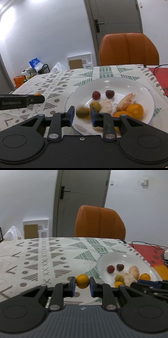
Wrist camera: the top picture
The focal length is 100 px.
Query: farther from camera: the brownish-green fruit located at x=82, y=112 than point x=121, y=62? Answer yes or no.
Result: no
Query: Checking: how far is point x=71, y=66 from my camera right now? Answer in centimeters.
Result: approximately 174.8 cm
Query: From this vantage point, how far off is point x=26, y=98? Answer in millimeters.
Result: approximately 131 mm
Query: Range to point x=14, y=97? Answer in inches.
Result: approximately 4.4 in
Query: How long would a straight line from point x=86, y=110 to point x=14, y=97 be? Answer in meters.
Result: approximately 0.105 m
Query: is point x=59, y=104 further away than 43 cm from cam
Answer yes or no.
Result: no
